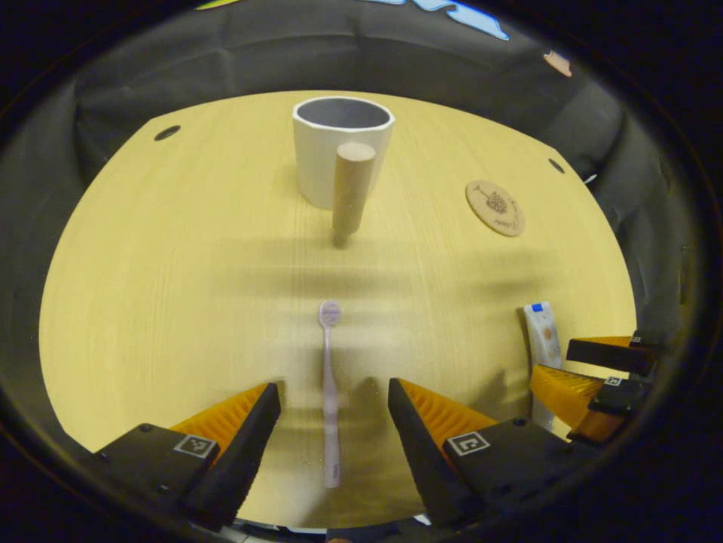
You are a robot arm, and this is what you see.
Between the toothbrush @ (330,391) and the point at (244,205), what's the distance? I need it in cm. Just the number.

20.4

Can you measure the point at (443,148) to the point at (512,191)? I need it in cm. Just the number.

12.8

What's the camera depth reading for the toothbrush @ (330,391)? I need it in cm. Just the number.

15.2

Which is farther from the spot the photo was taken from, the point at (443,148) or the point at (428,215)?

point at (443,148)

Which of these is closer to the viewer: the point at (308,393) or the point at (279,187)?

point at (308,393)

